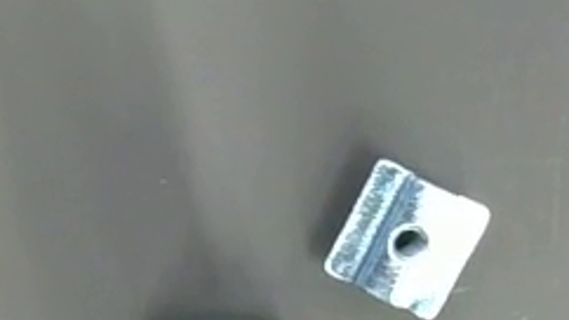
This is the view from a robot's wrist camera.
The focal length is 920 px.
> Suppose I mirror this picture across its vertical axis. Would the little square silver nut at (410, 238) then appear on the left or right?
left
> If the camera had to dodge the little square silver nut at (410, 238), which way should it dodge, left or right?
left
